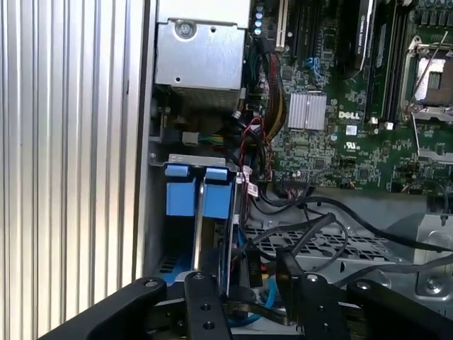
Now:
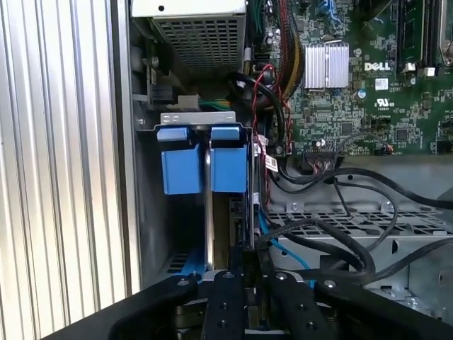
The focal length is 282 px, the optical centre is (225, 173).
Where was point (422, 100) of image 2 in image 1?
[383, 147]
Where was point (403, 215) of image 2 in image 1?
[358, 240]
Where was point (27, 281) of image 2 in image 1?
[31, 267]
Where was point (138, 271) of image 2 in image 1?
[141, 271]
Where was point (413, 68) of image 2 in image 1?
[376, 122]
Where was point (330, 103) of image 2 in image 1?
[308, 141]
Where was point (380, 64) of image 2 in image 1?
[351, 113]
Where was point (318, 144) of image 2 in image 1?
[294, 174]
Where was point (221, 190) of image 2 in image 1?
[209, 215]
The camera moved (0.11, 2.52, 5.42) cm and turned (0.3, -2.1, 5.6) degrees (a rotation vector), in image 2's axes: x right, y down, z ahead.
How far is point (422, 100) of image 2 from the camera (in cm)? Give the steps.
Same point in image 1: (383, 147)
Lens distortion: small
Corrected for the turn = (383, 147) rotated by (-0.3, 2.1, -5.6) degrees = (393, 132)
Disparity in y = 132 - 100 = 32 px
Pixels from centre = 132 - 173 = -41 px
Depth = (focal length × move down - pixels from centre × move ahead) / disparity = (282 × 2.52 - (-41) × 5.42) / 32 = (710.64 - (-222.22)) / 32 = 932.86 / 32 = 29.2 cm
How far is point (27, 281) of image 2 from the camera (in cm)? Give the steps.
Same point in image 1: (31, 267)
Lens distortion: small
Corrected for the turn = (31, 267) rotated by (-0.3, 2.1, -5.6) degrees = (55, 284)
Disparity in x = 55 - 27 = 28 px
Pixels from centre = 55 - 225 = -170 px
Depth = (focal length × move right - pixels from centre × move ahead) / disparity = (282 × 0.11 - (-170) × 5.42) / 28 = (31.02 - (-921.4)) / 28 = 952.42 / 28 = 34.0 cm
